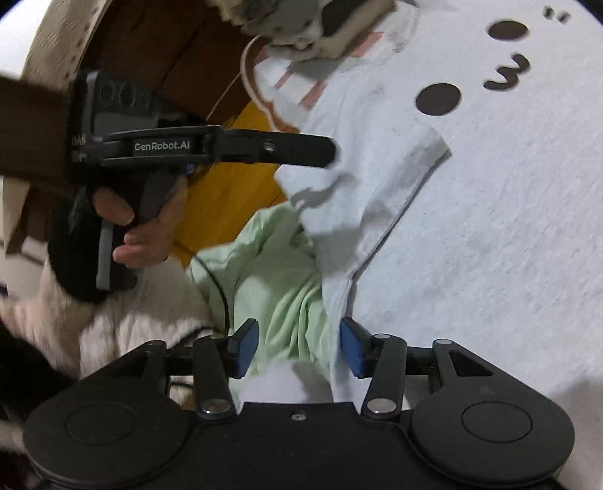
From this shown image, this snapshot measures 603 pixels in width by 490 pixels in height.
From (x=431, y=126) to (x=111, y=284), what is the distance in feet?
0.955

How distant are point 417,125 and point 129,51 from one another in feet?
2.569

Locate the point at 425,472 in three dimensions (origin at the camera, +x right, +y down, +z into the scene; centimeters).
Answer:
(2.4, 3.8, 3.7)

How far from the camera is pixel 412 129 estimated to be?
0.217 m

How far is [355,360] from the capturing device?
0.344ft

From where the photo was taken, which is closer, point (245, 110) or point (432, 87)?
point (432, 87)

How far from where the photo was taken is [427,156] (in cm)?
19.4

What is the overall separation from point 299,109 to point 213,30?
44.4cm

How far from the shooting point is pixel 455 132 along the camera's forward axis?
7.11 inches

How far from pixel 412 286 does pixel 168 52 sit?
81.8 centimetres

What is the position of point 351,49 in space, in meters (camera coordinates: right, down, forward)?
(0.095, -0.348, 0.362)

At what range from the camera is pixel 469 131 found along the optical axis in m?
0.171

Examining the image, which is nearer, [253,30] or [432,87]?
[432,87]

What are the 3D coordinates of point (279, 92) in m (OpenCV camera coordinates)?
(-0.029, -0.370, 0.541)

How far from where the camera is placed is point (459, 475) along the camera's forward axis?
0.107 feet

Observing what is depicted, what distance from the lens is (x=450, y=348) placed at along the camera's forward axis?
0.272ft

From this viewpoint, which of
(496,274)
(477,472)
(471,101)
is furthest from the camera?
(471,101)

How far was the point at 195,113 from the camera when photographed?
0.723m

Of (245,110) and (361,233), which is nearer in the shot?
(361,233)

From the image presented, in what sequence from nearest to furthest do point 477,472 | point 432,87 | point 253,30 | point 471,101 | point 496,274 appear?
point 477,472
point 496,274
point 471,101
point 432,87
point 253,30

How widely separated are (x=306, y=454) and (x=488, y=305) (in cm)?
13.7

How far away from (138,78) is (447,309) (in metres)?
0.878

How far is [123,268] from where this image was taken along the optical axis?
195 mm
